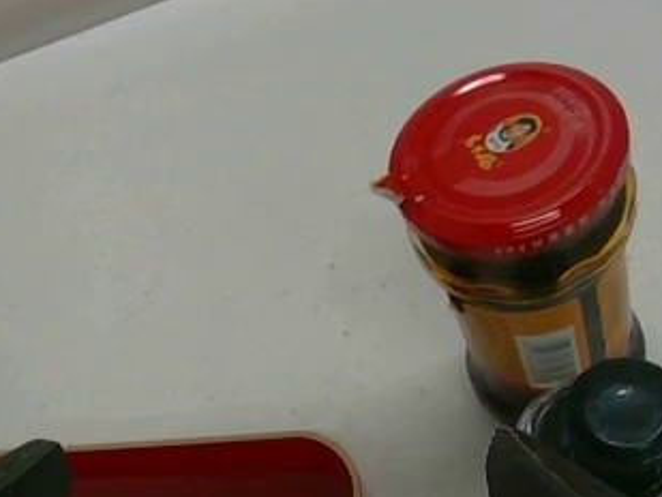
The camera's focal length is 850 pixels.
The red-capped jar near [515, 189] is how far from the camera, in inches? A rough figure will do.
About 9in from the camera.

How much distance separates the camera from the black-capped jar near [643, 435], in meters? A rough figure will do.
It's about 0.17m away.

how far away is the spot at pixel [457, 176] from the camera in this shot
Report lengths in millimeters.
Estimated at 235mm.

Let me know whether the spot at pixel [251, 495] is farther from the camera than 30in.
No

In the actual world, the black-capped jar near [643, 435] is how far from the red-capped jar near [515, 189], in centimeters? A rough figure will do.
Around 8cm.

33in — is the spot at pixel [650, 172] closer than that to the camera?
Yes

